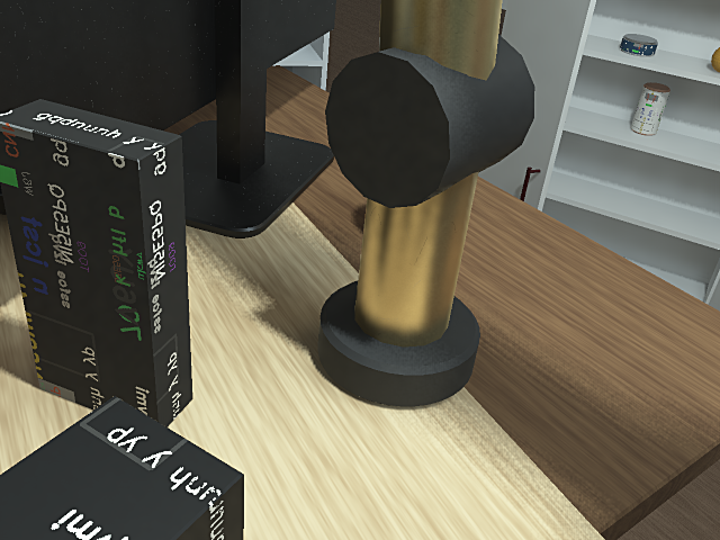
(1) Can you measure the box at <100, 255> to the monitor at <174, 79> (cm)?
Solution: 26.4 centimeters.
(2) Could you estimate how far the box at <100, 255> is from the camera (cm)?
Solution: 38.0 centimeters.
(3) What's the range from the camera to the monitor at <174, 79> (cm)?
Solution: 59.7 centimeters.
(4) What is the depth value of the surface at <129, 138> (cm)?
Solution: 35.8 centimeters.
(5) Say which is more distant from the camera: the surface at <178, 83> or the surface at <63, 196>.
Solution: The surface at <178, 83>.
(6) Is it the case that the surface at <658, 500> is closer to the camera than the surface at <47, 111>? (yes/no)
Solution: No.
